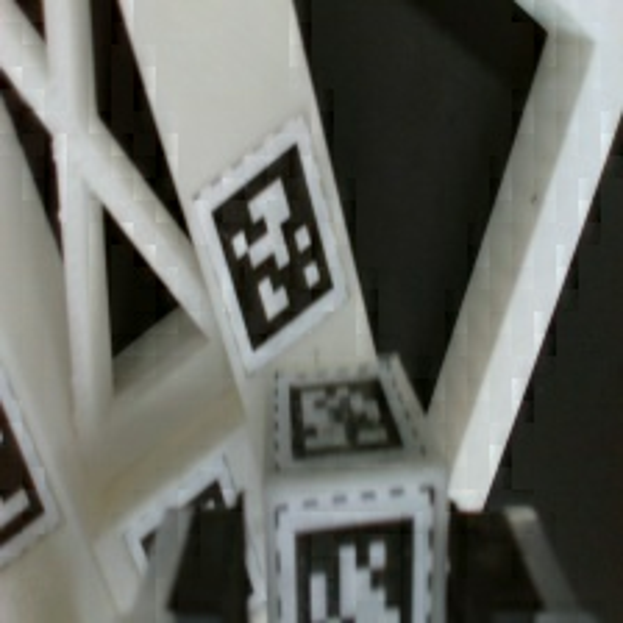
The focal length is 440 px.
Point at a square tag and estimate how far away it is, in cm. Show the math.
Pixel: (271, 248)
Opposite edges: (209, 261), (331, 231)
Apparent span = √((331 − 209)² + (261 − 231)²) = 126 px
Actual span ≈ 2.6 cm
Depth = focal length × actual span ÷ apparent span = 440 × 2.6 ÷ 126 = 9.1 cm
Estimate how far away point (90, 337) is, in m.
0.11
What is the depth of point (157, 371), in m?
0.11
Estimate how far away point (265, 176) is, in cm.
9.1
